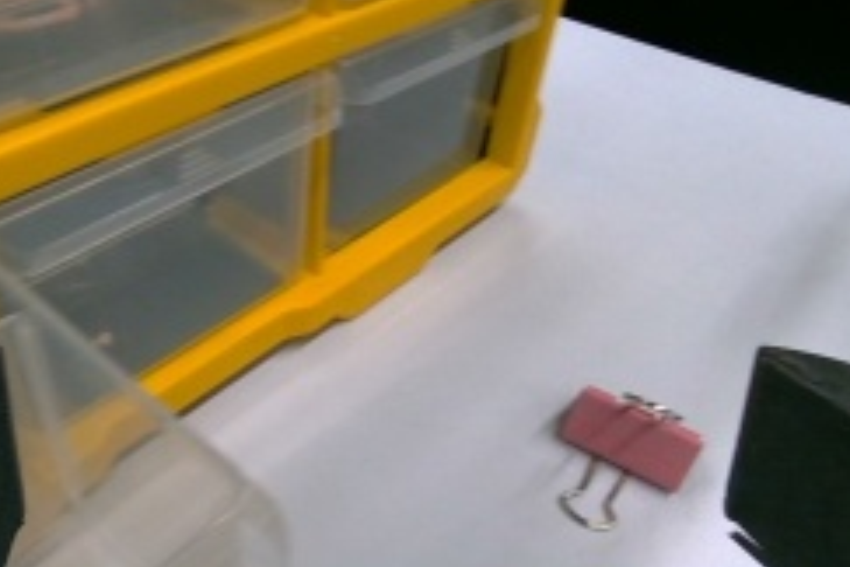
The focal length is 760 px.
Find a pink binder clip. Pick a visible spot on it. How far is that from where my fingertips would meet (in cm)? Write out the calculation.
Where the fingertips would meet: at (389, 388), depth ≈ 11.2 cm
Pink binder clip: at (627, 432), depth ≈ 25.5 cm
Ahead = object depth - fingertip depth = 25.5 - 11.2 = 14.3 cm
Right of the fingertips ≈ 9.3 cm
Down from the fingertips ≈ 1.7 cm
Distance = √(ahead² + right² + down²) = √(14.3² + 9.3² + 1.7²) = 17.1 cm
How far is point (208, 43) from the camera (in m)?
0.20
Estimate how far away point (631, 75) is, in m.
0.49
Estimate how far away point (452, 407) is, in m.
0.28
